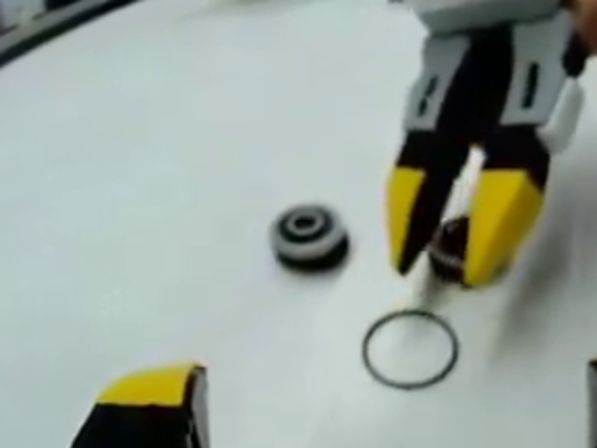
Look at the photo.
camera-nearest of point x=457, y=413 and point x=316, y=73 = point x=457, y=413
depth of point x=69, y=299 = 0.254 m
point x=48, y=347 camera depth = 0.227 m
